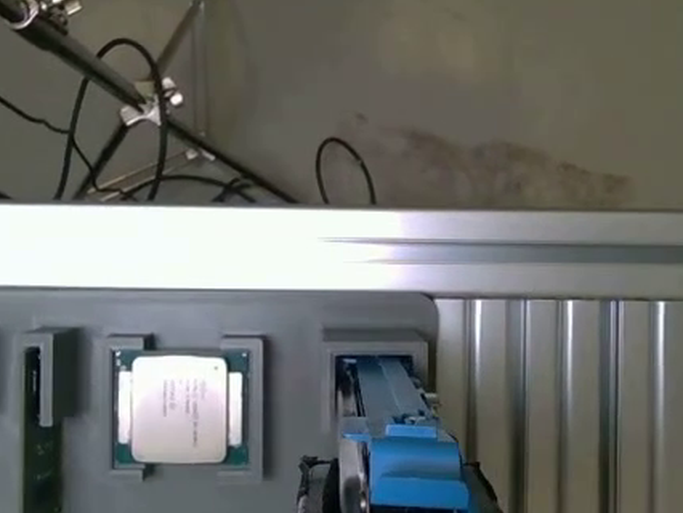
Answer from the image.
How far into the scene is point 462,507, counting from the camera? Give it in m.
0.101 metres

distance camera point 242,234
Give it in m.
0.268 metres

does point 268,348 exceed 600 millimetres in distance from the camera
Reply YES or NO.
NO

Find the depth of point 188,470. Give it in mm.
260 millimetres

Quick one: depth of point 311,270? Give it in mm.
268 millimetres

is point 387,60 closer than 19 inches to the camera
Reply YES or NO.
NO

